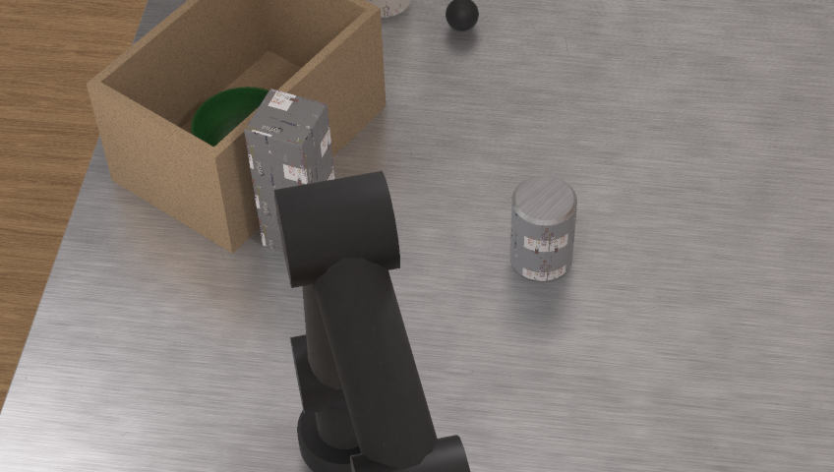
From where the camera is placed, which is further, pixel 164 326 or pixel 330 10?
pixel 330 10

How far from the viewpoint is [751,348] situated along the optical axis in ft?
5.845

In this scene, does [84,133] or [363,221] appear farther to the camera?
[84,133]

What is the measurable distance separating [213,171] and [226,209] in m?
0.066

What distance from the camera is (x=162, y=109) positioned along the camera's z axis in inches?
77.40

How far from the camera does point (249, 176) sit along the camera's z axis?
1837mm

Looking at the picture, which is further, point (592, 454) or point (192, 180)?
point (192, 180)

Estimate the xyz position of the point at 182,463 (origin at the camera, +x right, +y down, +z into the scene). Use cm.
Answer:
(-25.3, 24.6, 170.6)

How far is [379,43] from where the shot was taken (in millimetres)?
1944

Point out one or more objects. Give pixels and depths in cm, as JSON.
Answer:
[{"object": "ball", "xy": [461, 15], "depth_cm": 208.7}]

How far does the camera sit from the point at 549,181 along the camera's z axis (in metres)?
1.802

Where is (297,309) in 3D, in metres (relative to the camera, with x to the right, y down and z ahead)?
(-0.139, 0.085, 1.833)

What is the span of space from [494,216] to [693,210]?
24.1cm

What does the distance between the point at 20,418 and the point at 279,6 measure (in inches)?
24.50

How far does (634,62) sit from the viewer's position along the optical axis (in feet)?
6.807

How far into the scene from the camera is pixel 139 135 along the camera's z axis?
183.8 cm

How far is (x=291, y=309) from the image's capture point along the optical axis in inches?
72.19

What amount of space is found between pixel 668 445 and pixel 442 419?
246 mm
